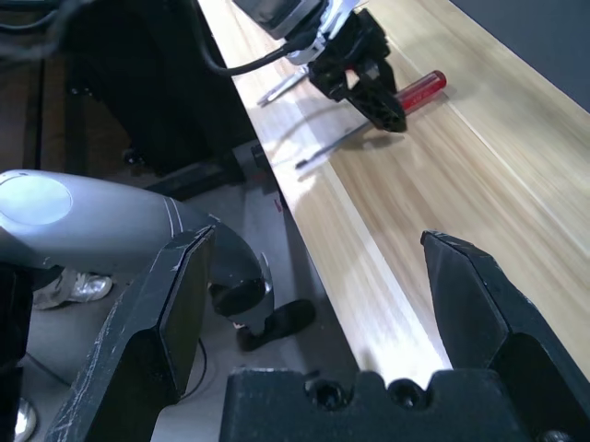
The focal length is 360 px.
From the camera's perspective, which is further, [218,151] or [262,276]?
[218,151]

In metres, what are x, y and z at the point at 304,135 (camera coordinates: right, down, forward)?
(0.017, -0.090, 0.376)

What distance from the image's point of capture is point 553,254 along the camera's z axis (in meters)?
0.275

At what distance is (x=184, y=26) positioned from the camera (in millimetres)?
718

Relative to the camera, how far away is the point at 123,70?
827 millimetres

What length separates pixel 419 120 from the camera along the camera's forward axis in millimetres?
363

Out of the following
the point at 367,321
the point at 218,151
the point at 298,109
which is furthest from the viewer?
the point at 218,151

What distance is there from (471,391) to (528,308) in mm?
35

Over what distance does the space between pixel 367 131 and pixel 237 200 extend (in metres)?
0.787

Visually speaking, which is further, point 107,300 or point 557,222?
point 107,300

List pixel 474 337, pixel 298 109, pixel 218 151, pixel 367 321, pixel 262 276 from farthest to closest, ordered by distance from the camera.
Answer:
pixel 218 151 → pixel 262 276 → pixel 298 109 → pixel 367 321 → pixel 474 337

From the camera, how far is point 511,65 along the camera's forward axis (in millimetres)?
382

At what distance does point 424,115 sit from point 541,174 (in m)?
0.119

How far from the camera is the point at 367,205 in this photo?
1.059 ft

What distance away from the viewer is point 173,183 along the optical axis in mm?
1064

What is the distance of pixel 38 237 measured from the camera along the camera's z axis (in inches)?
12.05

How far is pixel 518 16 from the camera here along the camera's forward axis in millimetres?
370

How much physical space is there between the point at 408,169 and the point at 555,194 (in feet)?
0.393

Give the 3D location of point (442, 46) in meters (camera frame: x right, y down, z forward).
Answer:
(0.179, -0.204, 0.414)

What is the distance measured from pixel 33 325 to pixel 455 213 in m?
1.228

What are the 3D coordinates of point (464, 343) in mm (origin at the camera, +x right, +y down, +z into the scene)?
(46, 32, 95)

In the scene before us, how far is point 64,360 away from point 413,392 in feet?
3.943

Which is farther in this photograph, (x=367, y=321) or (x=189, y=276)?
(x=367, y=321)
